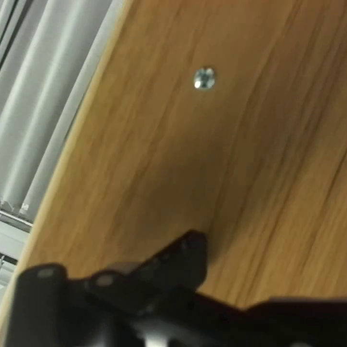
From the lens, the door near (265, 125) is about 6.0in away.
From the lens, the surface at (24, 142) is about 111.5in away.
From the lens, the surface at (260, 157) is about 6.1in away.
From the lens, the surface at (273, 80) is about 5.9in away.
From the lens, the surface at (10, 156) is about 111.3in away.
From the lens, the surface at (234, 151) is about 6.1in away.
